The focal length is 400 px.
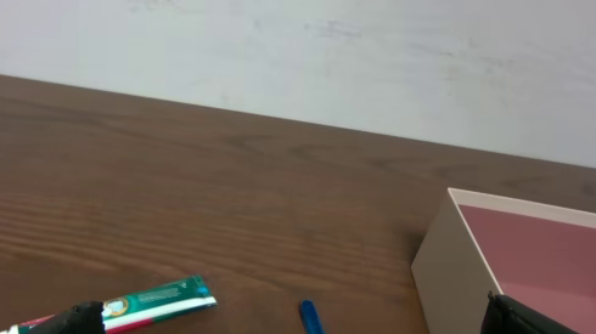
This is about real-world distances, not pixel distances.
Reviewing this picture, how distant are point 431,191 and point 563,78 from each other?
0.969ft

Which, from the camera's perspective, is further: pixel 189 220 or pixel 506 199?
pixel 189 220

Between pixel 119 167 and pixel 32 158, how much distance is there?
3.47 inches

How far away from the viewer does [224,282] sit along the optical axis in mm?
313

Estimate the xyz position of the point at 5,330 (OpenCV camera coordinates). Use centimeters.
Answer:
(-18.8, 10.5, 24.2)

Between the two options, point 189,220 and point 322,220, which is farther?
point 322,220

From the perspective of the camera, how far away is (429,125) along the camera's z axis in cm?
63.1

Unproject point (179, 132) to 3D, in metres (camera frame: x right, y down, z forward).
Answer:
(-0.155, -0.044, 0.513)

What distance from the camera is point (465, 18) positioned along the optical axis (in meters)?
0.549

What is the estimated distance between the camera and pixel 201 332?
0.269 m

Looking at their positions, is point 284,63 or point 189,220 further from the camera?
point 284,63

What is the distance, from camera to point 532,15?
550 mm

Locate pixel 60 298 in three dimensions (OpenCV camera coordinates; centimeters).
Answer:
(-16.8, 9.3, 27.0)

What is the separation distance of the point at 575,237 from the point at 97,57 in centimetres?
60.6

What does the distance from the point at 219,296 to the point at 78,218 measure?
0.152 m

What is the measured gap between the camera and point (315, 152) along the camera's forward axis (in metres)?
0.538

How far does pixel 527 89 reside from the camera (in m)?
0.606

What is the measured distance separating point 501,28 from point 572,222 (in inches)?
12.98

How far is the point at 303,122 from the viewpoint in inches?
24.23

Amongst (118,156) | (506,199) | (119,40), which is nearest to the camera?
(506,199)

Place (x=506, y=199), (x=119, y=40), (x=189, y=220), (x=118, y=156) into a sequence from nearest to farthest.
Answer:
(x=506, y=199)
(x=189, y=220)
(x=118, y=156)
(x=119, y=40)

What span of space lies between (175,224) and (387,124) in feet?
1.268

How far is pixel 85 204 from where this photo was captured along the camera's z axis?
360 millimetres
